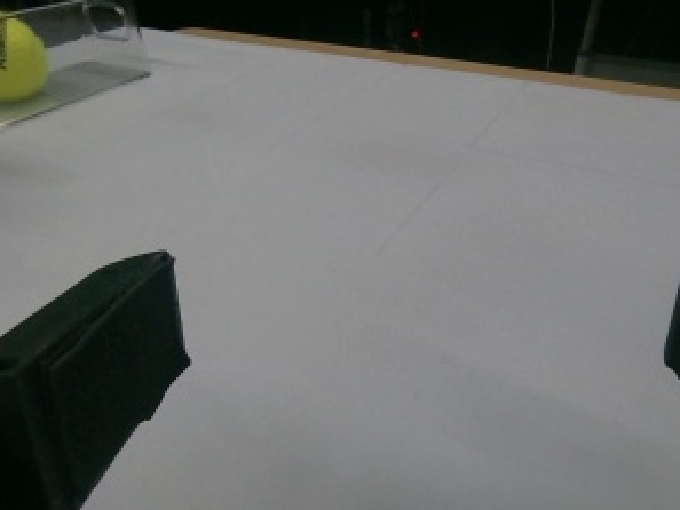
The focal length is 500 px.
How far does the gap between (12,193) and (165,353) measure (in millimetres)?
274

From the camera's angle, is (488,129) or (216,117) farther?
(216,117)

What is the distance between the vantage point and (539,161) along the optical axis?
30.1 centimetres

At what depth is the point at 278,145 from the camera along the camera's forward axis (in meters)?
0.338

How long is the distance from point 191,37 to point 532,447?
580 mm

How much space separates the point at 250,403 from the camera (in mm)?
170

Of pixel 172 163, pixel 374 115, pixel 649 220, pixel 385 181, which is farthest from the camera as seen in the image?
pixel 374 115

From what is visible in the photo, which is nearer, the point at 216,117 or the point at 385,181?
the point at 385,181

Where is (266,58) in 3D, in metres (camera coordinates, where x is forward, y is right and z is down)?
(0.507, -0.073, -0.198)

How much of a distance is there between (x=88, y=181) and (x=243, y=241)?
4.93 inches

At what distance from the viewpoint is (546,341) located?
0.183 m

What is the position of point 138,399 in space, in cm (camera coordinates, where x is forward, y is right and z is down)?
(7.9, -3.1, 2.2)

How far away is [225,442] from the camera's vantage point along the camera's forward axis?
160mm

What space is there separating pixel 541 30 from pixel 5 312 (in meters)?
1.523

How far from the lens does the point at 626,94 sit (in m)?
0.386

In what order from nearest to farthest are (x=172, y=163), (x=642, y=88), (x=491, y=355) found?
1. (x=491, y=355)
2. (x=172, y=163)
3. (x=642, y=88)

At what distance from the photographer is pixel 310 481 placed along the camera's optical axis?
14.6cm

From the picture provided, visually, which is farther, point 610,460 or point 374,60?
point 374,60

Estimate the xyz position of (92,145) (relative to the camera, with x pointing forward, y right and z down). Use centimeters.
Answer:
(35.3, -16.8, -7.5)

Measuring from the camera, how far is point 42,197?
0.297 metres

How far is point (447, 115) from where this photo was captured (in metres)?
0.366

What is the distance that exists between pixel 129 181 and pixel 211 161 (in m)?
0.050

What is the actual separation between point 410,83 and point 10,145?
304 millimetres
